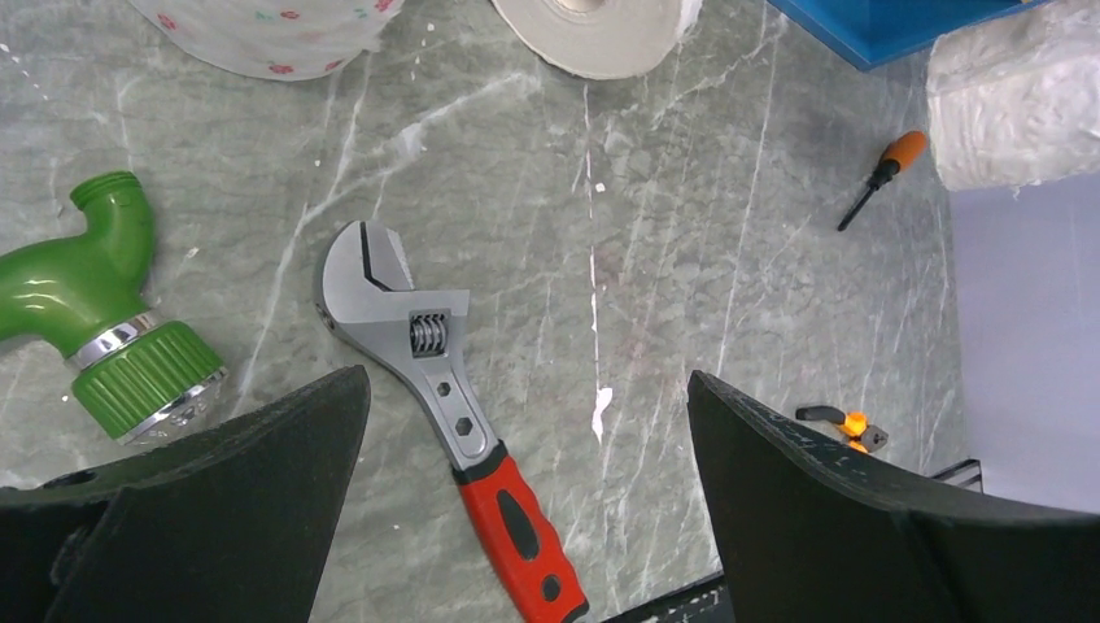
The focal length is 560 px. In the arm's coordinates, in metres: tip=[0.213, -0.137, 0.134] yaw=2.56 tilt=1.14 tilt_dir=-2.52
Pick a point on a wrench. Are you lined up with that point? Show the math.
Wrench: at (430, 370)
Going straight down, the gripper lands at: (360, 380)
Error right in the image ~ 0.029 m
Error up in the image ~ 0.006 m
Image right, in the arm's axes = (cos(yaw), sin(yaw)) = (cos(2.56), sin(2.56)) = (-0.836, 0.549)
Image up, in the arm's axes = (-sin(yaw), cos(yaw)) = (-0.549, -0.836)
Move = error right * image right + error up * image up = 0.029 * (-0.836, 0.549) + 0.006 * (-0.549, -0.836) = (-0.028, 0.011) m
Goal = tip + move = (0.213, -0.137) + (-0.028, 0.011) = (0.185, -0.126) m
Length of the move = sqrt((-0.028)**2 + 0.011**2) = 0.030 m
Lined up (within 0.02 m)? 0.030 >= 0.02, so no
